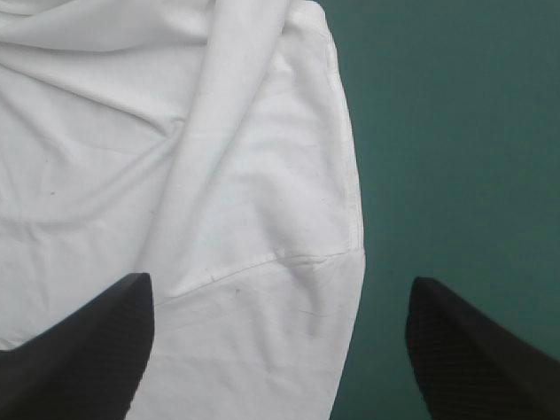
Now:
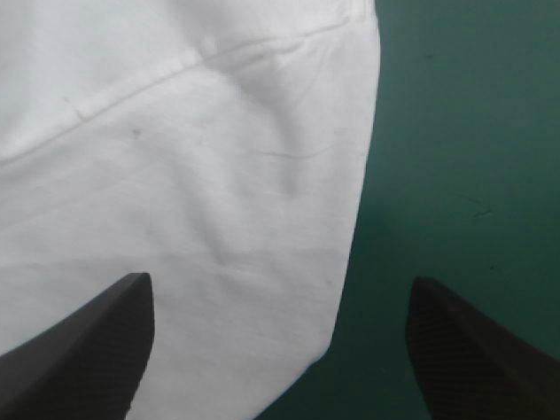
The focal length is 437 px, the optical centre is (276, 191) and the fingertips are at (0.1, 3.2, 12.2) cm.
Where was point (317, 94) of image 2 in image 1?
[332, 284]
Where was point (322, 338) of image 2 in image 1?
out of view
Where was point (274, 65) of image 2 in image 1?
[312, 268]
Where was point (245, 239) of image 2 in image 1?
[285, 359]
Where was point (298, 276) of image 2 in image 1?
[311, 385]
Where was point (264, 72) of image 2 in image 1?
[307, 270]
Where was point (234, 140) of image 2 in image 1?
[286, 301]
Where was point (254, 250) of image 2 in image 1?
[289, 367]
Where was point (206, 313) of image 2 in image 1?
[256, 401]
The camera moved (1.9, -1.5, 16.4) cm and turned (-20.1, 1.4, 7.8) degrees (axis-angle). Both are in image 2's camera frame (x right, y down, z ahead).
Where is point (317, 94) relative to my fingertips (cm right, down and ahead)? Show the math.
Same point in image 1: (332, 284)
Lens distortion: small
With the camera's turn undone = (332, 284) rotated by (20.1, -1.4, -7.8) degrees = (322, 122)
Shift in y = 122 - 94 = 28 px
Pixels from centre = 122 - 191 = -69 px
Depth = (focal length × move down - pixels from centre × move ahead) / shift = (437 × (-1.5) - (-69) × 16.4) / 28 = (-655.5 - (-1131.6)) / 28 = 476.1 / 28 = 17.0 cm
Right of the camera = (x - centre x) × depth / focal length = (317 - 276) × 17.0 / 437 = 1.6 cm
Down from the camera = (y - centre y) × depth / focal length = (94 - 191) × 17.0 / 437 = -3.8 cm
Offset = (right, down, depth) - fingertips = (1.6, -3.8, 17.0) - (0.1, 3.2, 12.2) = (1.5, -7.0, 4.8) cm
Is that point where the fingertips would close? no
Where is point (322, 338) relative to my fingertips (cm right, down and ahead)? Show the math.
Same point in image 1: out of view, so can't triangulate
Depth ≈ 18.1 cm
Right of the camera = (x - centre x) × depth / focal length = (322 - 276) × 18.1 / 437 = 1.9 cm
Down from the camera = (y - centre y) × depth / focal length = (338 - 191) × 18.1 / 437 = 6.1 cm
Offset = (right, down, depth) - fingertips = (1.9, 6.1, 18.1) - (0.1, 3.2, 12.2) = (1.8, 2.9, 5.9) cm
Is that point where the fingertips would close? no
